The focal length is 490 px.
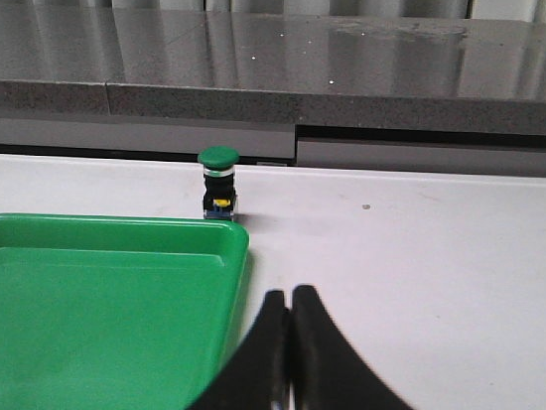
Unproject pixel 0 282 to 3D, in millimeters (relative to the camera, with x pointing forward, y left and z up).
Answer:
(412, 223, -63)

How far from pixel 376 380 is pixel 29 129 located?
0.649m

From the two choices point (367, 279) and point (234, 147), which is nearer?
point (367, 279)

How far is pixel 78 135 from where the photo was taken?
62.5 cm

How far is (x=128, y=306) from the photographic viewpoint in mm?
387

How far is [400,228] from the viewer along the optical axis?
485 mm

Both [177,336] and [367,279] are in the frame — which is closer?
[177,336]

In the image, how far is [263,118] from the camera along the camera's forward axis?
1.891 ft

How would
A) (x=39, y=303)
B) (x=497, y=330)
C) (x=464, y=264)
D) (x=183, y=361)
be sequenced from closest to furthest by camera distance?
1. (x=183, y=361)
2. (x=497, y=330)
3. (x=39, y=303)
4. (x=464, y=264)

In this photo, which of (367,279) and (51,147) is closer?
(367,279)

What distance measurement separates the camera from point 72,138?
0.628 m

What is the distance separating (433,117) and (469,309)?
249 millimetres

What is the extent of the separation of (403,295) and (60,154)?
1.546ft

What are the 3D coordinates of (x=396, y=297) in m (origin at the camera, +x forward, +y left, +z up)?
(0.397, -0.100, -0.075)

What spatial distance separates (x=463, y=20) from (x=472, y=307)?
0.849 m

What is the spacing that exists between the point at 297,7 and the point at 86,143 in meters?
0.711

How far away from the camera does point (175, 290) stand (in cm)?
40.4

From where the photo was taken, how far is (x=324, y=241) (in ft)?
1.529

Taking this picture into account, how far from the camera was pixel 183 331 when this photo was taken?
1.192 ft

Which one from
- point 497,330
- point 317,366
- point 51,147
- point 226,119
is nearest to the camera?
point 317,366

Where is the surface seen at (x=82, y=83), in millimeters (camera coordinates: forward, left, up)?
(578, 222, 142)

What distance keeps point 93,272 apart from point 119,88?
248mm

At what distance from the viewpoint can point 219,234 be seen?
43.9 cm
